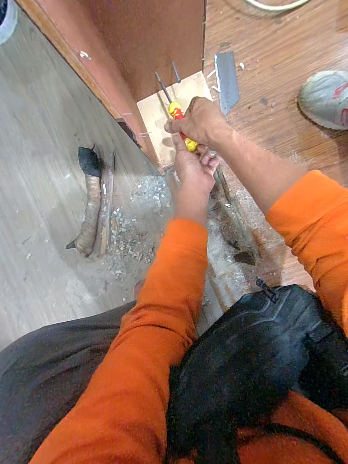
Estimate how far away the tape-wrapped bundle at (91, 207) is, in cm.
57.5
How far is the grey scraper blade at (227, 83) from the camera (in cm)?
52.0
